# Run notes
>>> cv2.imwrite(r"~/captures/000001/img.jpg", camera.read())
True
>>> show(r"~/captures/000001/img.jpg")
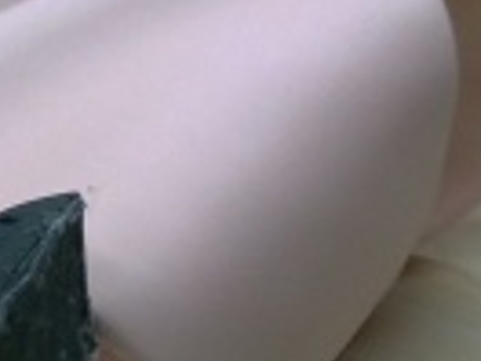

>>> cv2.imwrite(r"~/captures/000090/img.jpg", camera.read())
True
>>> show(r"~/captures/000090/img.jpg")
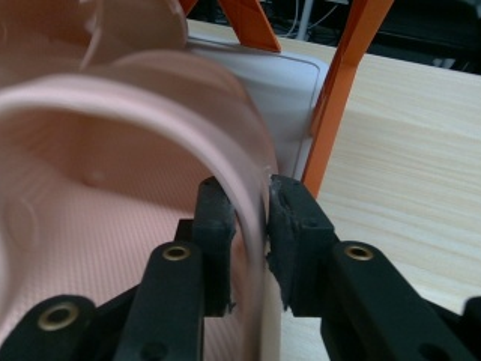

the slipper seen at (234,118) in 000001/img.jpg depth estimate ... 0.141 m
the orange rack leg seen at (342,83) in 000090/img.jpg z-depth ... 0.131 m
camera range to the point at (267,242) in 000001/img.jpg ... 0.139 m
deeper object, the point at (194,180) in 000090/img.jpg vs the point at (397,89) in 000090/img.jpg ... the point at (397,89) in 000090/img.jpg
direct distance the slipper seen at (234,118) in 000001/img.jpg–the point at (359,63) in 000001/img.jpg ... 0.027 m
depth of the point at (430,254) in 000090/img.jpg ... 0.177 m
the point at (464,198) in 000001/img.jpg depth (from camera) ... 0.213 m
